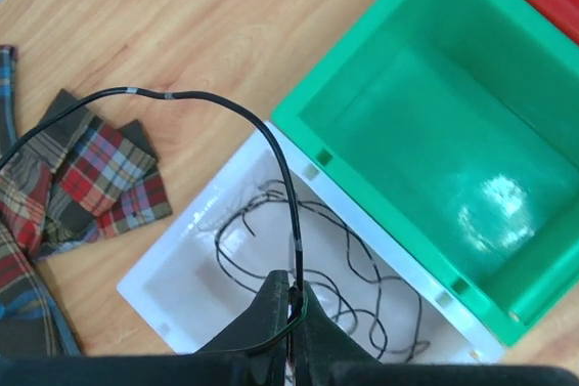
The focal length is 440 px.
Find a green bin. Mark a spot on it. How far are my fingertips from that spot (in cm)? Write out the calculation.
Where the fingertips would meet: at (291, 287), depth ≈ 14.9 cm
Green bin: at (485, 139), depth ≈ 27.8 cm
Ahead = object depth - fingertip depth = 27.8 - 14.9 = 12.9 cm
Right of the fingertips ≈ 12.2 cm
Down from the fingertips ≈ -7.7 cm
Straight-line distance = √(ahead² + right² + down²) = √(12.9² + 12.2² + (-7.7)²) = 19.4 cm
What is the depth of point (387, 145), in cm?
28.6
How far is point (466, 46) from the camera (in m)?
0.253
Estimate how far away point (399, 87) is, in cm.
28.5
